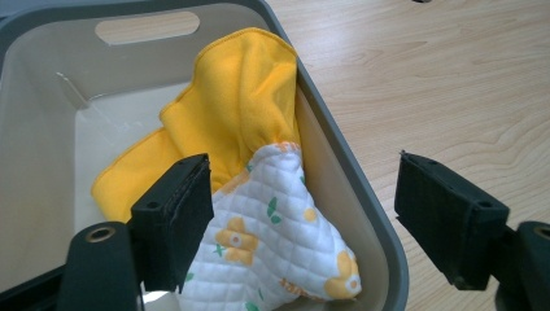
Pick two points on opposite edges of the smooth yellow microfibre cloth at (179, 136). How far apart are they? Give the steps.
Physical size ≈ 16.6 cm
Endpoints: (93, 188), (296, 68)
Size in pixels = √((296 - 93)² + (188 - 68)²) = 236 px
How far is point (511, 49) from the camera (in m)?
0.379
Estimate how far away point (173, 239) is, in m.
0.070
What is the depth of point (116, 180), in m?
0.200
